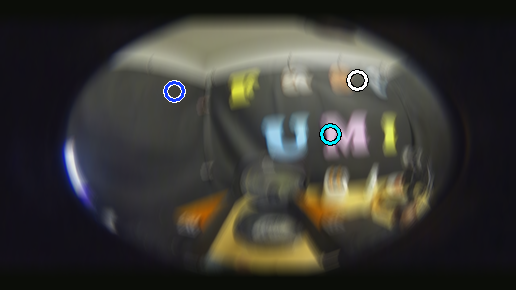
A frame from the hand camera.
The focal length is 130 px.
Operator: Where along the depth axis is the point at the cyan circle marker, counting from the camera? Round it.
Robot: 81 cm.
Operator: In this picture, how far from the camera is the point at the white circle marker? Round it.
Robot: 67 cm.
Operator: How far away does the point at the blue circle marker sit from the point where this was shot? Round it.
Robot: 82 cm.
